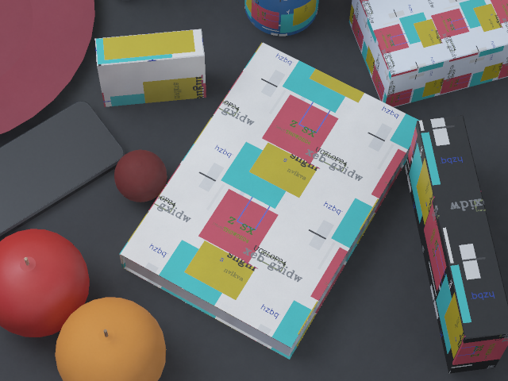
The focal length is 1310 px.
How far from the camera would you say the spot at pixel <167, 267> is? 102.4 cm.
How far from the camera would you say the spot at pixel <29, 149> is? 109.1 cm.
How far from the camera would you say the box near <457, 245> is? 97.7 cm.
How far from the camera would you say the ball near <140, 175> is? 104.5 cm.
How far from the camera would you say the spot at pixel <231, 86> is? 112.9 cm.
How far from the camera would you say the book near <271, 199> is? 105.0 cm.
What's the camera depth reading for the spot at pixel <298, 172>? 106.1 cm.
